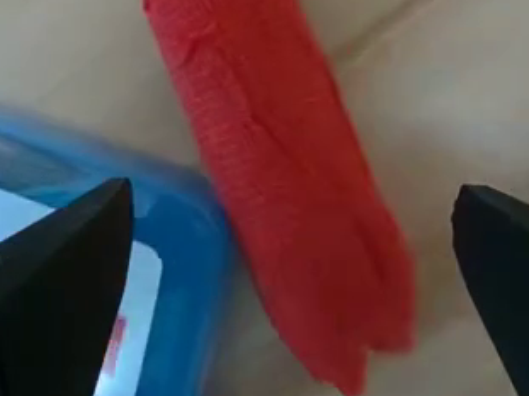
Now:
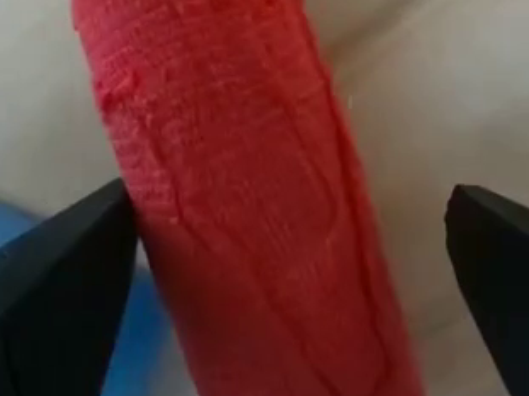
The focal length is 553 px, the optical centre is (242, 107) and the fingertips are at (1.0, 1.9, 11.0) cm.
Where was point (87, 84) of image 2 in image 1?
[161, 62]
